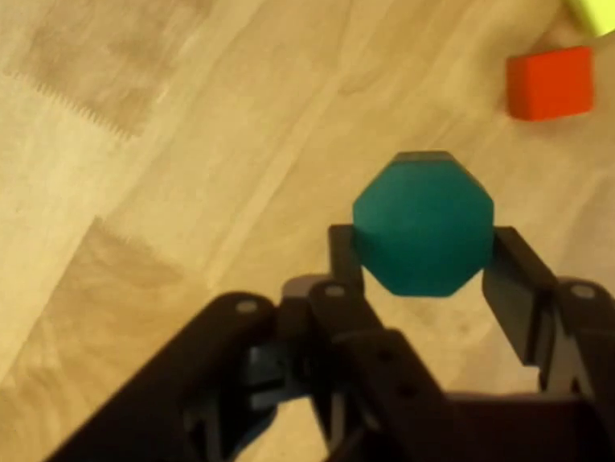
> Were both items moved onto the same ray from the camera without changing their distances, which would be the occluded one, the red block at (x=549, y=77) or the green block at (x=424, y=206)?
the red block
> If the wrist camera rolled 180 degrees about its lens axis, on which side of the red block at (x=549, y=77) would the green block at (x=424, y=206) appear, left or right?
right
> Is a leftward sweep from the image centre the one that risks meeting the red block at (x=549, y=77)?
no
> If you pan a magnifier downward starting at the photo's top edge, which of the green block at (x=424, y=206) or the red block at (x=549, y=77) does it pass over first?
the red block
> Which way should the green block at (x=424, y=206) slide to reach the farther side edge of the photo, right or left?
left
> First claim: the red block at (x=549, y=77) is nearer the camera than the green block at (x=424, y=206). Second claim: the green block at (x=424, y=206) is nearer the camera than the red block at (x=549, y=77). Which is true, the second claim or the first claim?
the second claim
